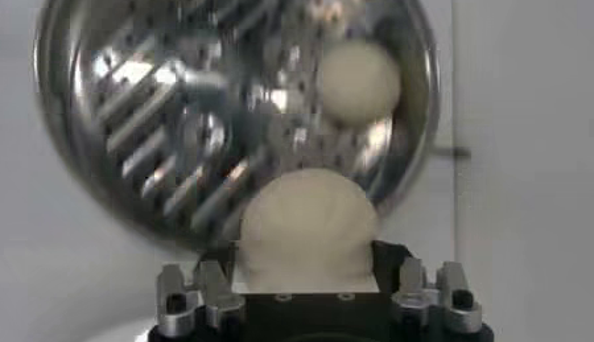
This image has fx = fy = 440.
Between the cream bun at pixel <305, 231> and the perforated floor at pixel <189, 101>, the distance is 20.0 cm.
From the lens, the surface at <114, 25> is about 36.5 cm away.
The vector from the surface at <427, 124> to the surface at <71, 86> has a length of 28.0 cm.
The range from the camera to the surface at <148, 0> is 37.6 cm.
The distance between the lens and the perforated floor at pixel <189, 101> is 37.2 cm.
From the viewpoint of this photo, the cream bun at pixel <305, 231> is 22.4 cm away.
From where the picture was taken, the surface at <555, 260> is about 56.5 cm away.
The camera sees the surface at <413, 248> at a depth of 54.1 cm.
